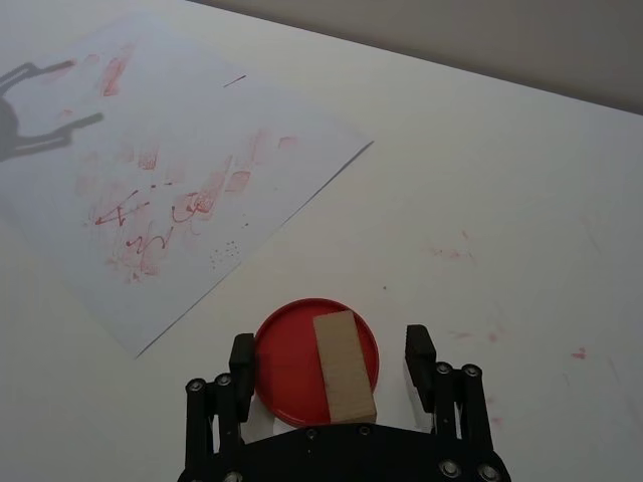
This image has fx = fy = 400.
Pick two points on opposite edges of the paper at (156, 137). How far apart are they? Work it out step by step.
True span ≈ 20.5 cm
Edges: (36, 247), (234, 66)
Apparent span = √((234 - 36)² + (247 - 66)²) = 268 px
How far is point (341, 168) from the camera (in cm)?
27.7
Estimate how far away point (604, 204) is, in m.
0.26
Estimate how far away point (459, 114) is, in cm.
30.1
